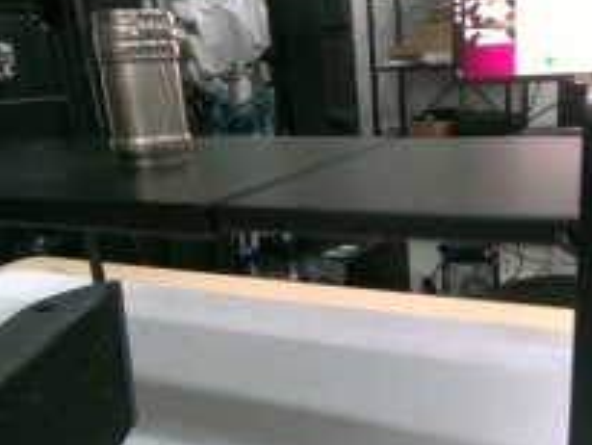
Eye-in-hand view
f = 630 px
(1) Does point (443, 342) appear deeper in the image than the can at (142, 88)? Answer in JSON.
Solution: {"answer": true}
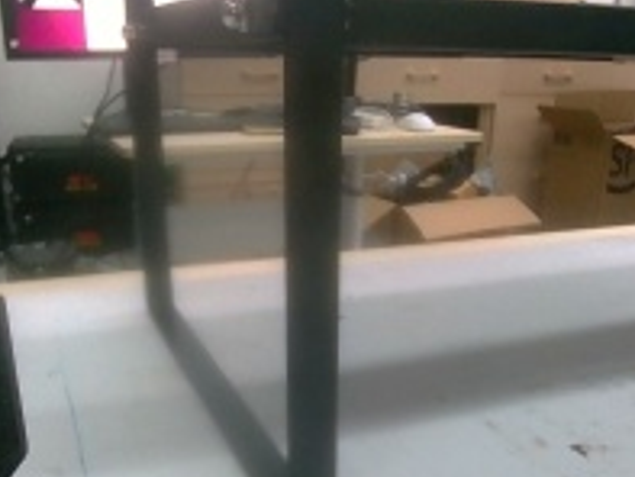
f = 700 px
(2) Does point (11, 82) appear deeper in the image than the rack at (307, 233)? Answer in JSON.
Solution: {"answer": true}
